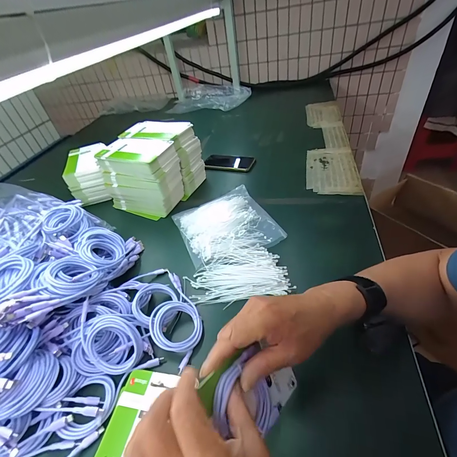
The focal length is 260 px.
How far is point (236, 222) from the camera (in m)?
0.582
